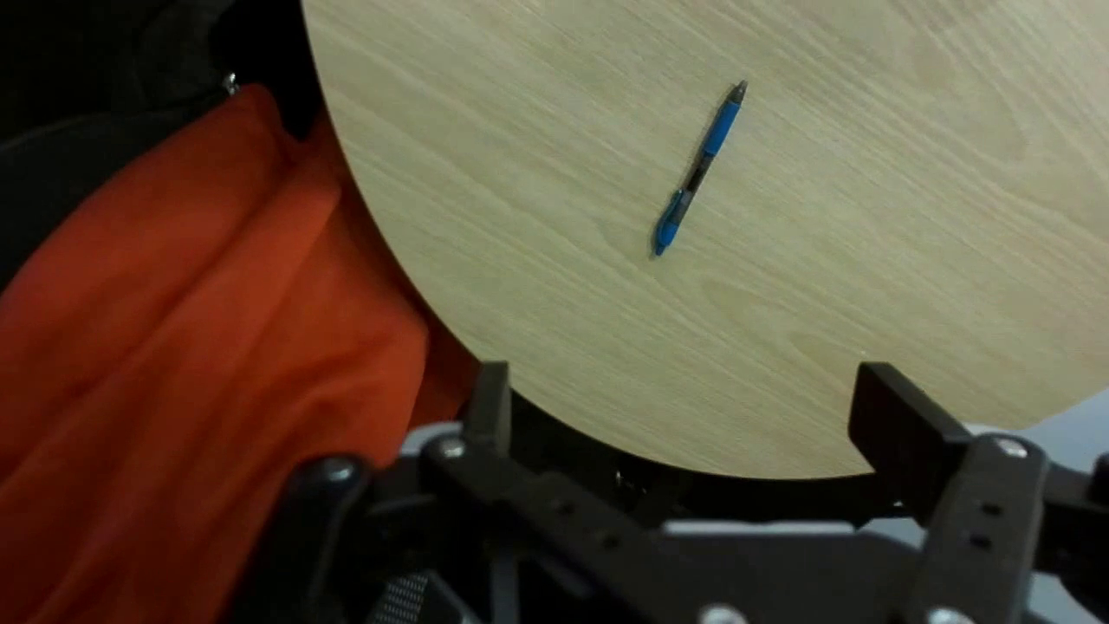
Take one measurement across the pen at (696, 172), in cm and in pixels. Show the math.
Real span ≈ 14.3 cm
Endpoints: (653, 254), (746, 81)
Span in the image = √((746 - 653)² + (254 - 81)²) = 196 px
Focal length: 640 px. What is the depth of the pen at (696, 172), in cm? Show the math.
Depth = focal length · real span / span in the image = 640 · 14.3 / 196 = 46.7 cm
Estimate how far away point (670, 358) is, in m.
0.583
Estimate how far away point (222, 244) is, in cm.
40.8
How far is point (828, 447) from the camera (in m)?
0.686
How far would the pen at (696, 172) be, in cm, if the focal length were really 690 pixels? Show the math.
Depth = focal length · real span / span in the image = 690 · 14.3 / 196 = 50.3 cm
